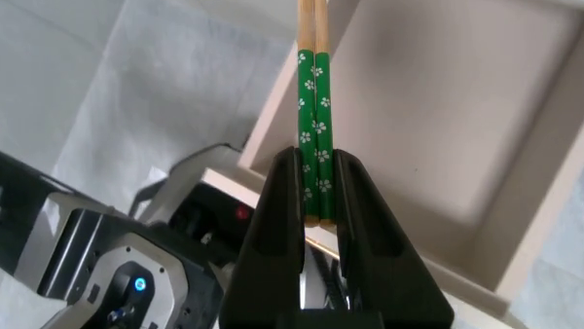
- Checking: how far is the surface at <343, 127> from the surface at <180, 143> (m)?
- 0.678 metres
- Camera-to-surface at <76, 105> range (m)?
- 1.110 metres
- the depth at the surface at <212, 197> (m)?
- 0.730 metres
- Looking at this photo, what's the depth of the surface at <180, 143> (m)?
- 1.037 metres
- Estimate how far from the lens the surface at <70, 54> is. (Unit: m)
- 1.007 metres
